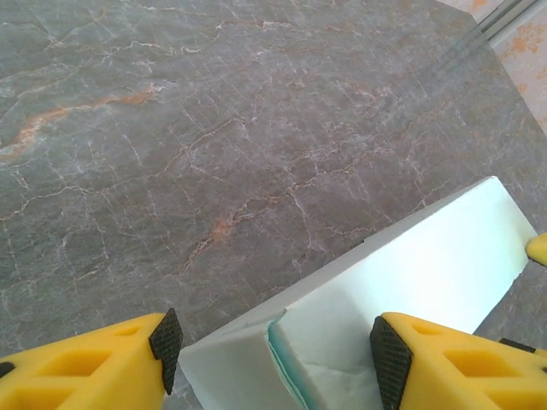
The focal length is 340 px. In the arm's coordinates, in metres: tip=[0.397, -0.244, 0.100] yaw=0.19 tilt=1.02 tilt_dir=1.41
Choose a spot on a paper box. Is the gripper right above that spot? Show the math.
Paper box: pixel (441, 266)
Going straight down, the gripper lands at: (273, 330)
Offset right in the picture ~ 0.065 m
Offset up in the picture ~ 0.024 m
Picture right, in the arm's axes = (cos(yaw), sin(yaw)) = (cos(0.19), sin(0.19)) = (0.982, 0.189)
Picture up, in the arm's axes = (-sin(yaw), cos(yaw)) = (-0.189, 0.982)
Move = offset right * picture right + offset up * picture up = 0.065 * (0.982, 0.189) + 0.024 * (-0.189, 0.982) = (0.059, 0.036) m
New position = tip + move = (0.397, -0.244) + (0.059, 0.036) = (0.456, -0.208) m
Length of the move = sqrt(0.059**2 + 0.036**2) = 0.069 m
Lined up (within 0.02 m)? 0.069 >= 0.02, so no
